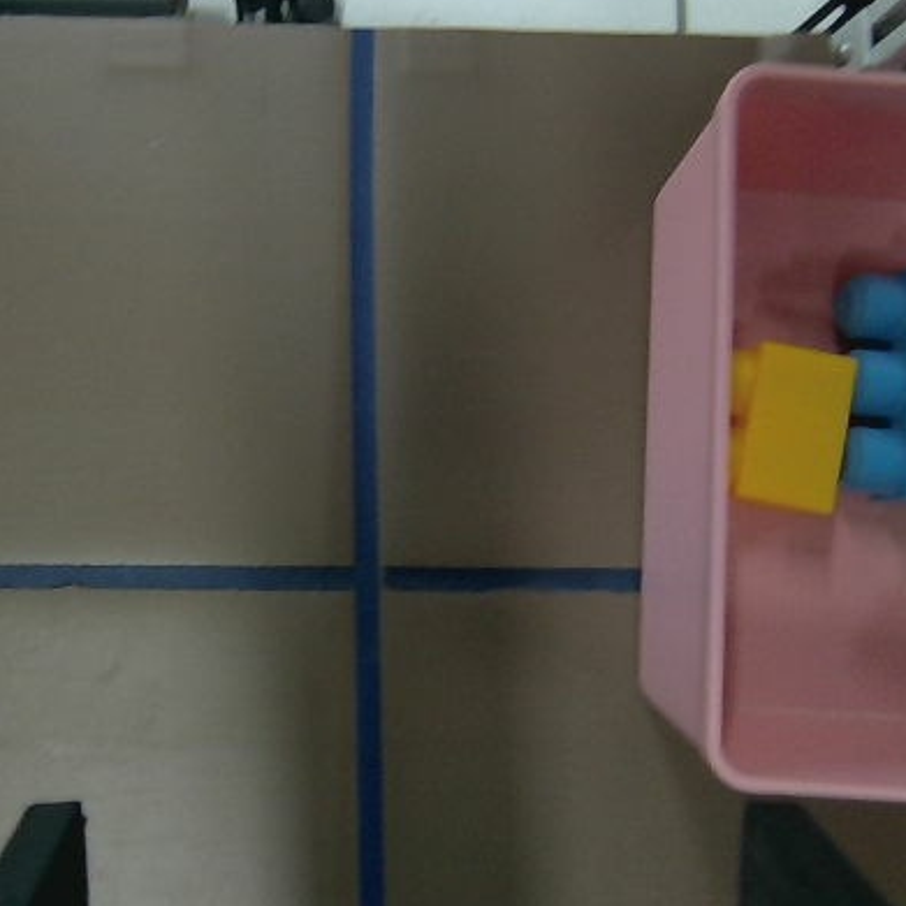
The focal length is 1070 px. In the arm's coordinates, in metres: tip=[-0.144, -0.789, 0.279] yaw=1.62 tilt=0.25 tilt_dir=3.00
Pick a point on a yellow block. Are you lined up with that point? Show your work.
Yellow block: at (791, 392)
Where the gripper would land: (343, 662)
Gap right in the picture ≈ 0.174 m
Gap up in the picture ≈ 0.103 m
Picture right, in the arm's axes = (cos(yaw), sin(yaw)) = (cos(1.62), sin(1.62)) = (-0.049, 0.999)
Picture up, in the arm's axes = (-sin(yaw), cos(yaw)) = (-0.999, -0.049)
Move = gap right · picture right + gap up · picture up = 0.174 · (-0.049, 0.999) + 0.103 · (-0.999, -0.049) = (-0.111, 0.169) m
Goal = tip + move = (-0.144, -0.789) + (-0.111, 0.169) = (-0.255, -0.620) m
Length of the move = √((-0.111)² + 0.169²) = 0.202 m
Lined up (within 0.02 m)? 0.202 ≥ 0.02, so no
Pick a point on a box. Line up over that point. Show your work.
Box: at (802, 654)
Where the gripper would land: (343, 662)
Gap right in the picture ≈ 0.190 m
Gap up in the picture ≈ 0.000 m
Picture right, in the arm's axes = (cos(yaw), sin(yaw)) = (cos(1.62), sin(1.62)) = (-0.049, 0.999)
Picture up, in the arm's axes = (-sin(yaw), cos(yaw)) = (-0.999, -0.049)
Move = gap right · picture right + gap up · picture up = 0.190 · (-0.049, 0.999) + 0.000 · (-0.999, -0.049) = (-0.009, 0.190) m
Goal = tip + move = (-0.144, -0.789) + (-0.009, 0.190) = (-0.153, -0.599) m
Length of the move = √((-0.009)² + 0.190²) = 0.190 m
Already lined up (within 0.02 m)? 0.190 ≥ 0.02, so no
